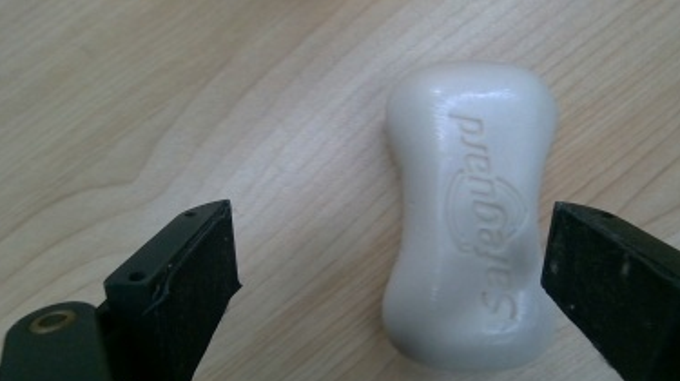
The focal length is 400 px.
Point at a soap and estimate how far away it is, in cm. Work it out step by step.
Location: (468, 214)
Opposite edges: (466, 369), (471, 62)
Size in pixels = sqrt((471 - 466)^2 + (369 - 62)^2) = 307 px
Physical size ≈ 8.7 cm
Distance = focal length * physical size / size in pixels = 400 * 8.7 / 307 = 11.3 cm
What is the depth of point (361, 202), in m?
0.14
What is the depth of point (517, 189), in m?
0.11
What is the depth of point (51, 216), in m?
0.15
